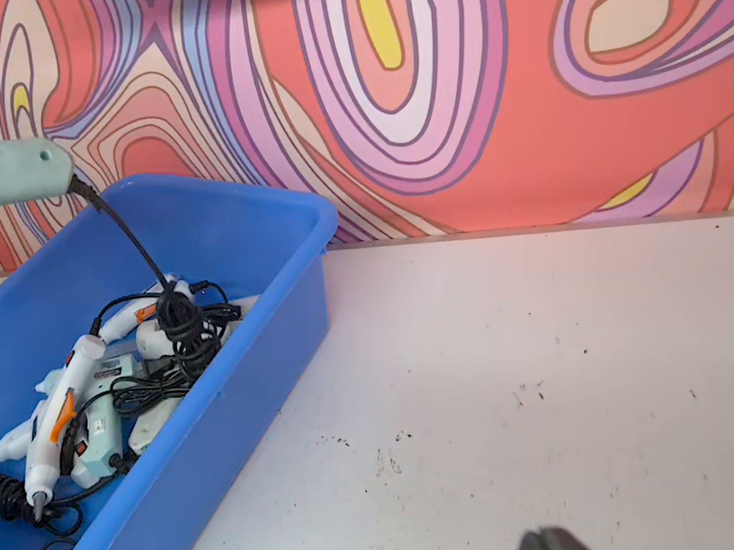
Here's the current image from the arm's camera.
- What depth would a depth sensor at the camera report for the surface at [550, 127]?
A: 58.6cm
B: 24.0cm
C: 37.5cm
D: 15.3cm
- A
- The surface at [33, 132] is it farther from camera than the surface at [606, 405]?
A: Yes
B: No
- A
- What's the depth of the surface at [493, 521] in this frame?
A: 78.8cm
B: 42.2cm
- B
